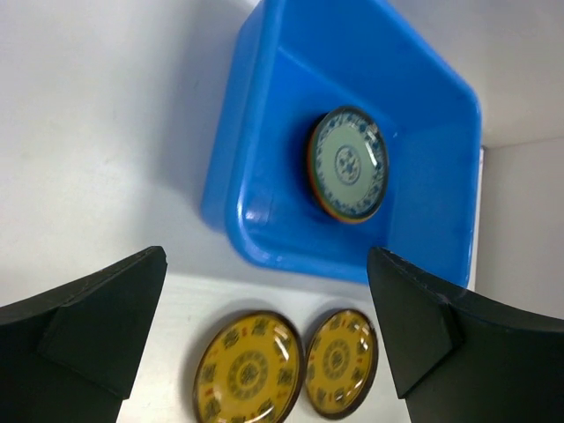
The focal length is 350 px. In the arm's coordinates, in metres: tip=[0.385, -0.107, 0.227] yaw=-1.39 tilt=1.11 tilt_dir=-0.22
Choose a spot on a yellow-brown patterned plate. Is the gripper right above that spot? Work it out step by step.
Yellow-brown patterned plate: pixel (251, 369)
Where the gripper would land: (135, 249)
Offset right in the image: about 0.133 m
Offset up in the image: about -0.141 m
Image right, in the arm's axes = (cos(yaw), sin(yaw)) = (cos(-1.39), sin(-1.39)) = (0.180, -0.984)
Image up, in the arm's axes = (-sin(yaw), cos(yaw)) = (0.984, 0.180)
Move = offset right * image right + offset up * image up = 0.133 * (0.180, -0.984) + (-0.141) * (0.984, 0.180) = (-0.115, -0.156) m
New position = tip + move = (0.385, -0.107) + (-0.115, -0.156) = (0.270, -0.263) m
Length of the move = sqrt((-0.115)^2 + (-0.156)^2) = 0.194 m
Lined up (within 0.02 m)? 0.194 >= 0.02, so no
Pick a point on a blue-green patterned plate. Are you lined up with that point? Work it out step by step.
Blue-green patterned plate: pixel (347, 154)
Where the gripper would land: (135, 249)
Offset right in the image: about 0.261 m
Offset up in the image: about 0.124 m
Image right, in the arm's axes = (cos(yaw), sin(yaw)) = (cos(-1.39), sin(-1.39)) = (0.180, -0.984)
Image up, in the arm's axes = (-sin(yaw), cos(yaw)) = (0.984, 0.180)
Move = offset right * image right + offset up * image up = 0.261 * (0.180, -0.984) + 0.124 * (0.984, 0.180) = (0.169, -0.235) m
New position = tip + move = (0.385, -0.107) + (0.169, -0.235) = (0.554, -0.342) m
Length of the move = sqrt(0.169^2 + (-0.235)^2) = 0.289 m
Lined up (within 0.02 m)? 0.289 >= 0.02, so no
